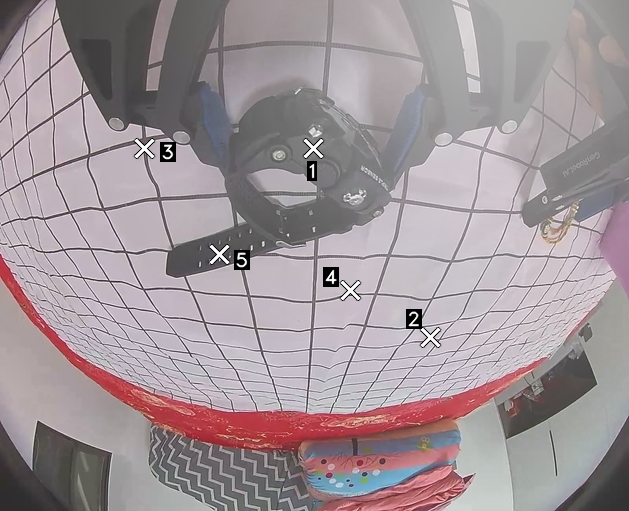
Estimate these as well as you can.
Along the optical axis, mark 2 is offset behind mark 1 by 14.0 centimetres.
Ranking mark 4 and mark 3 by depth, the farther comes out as mark 4.
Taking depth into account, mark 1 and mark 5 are 8.4 centimetres apart.
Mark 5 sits 12.9 centimetres from the camera.
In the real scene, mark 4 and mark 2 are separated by 12.5 centimetres, point to point.
